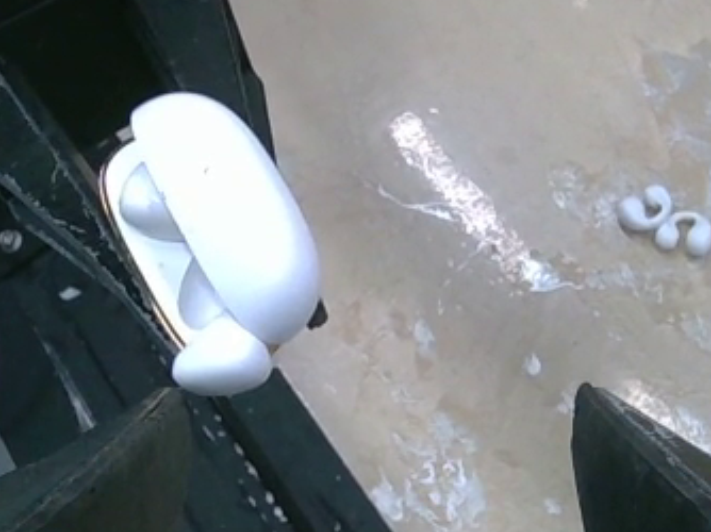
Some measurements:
Operator: lateral offset of the tiny white earbud at x=646, y=213 from the gripper fingers? [millimetres]
Robot: Right 136 millimetres
Operator: If we only count the gripper's forward direction, how far is the tiny white earbud at x=646, y=213 from the fingertips? [millimetres]
Robot: 230 millimetres
